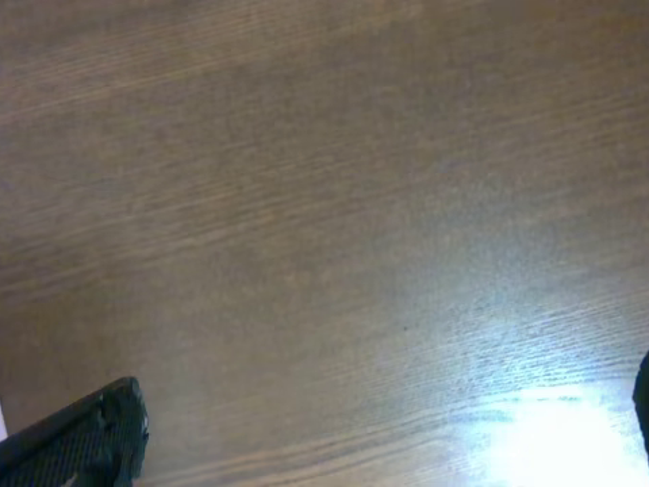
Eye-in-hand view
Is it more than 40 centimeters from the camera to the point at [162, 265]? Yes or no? No
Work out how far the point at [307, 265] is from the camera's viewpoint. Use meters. Approx. 0.279 meters
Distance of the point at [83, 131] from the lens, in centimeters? Approx. 26.7 centimeters
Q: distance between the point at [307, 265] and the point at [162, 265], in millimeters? Approx. 89 millimeters
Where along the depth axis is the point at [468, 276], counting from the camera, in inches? Approx. 11.1 inches
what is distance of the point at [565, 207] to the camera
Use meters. Approx. 0.274 meters
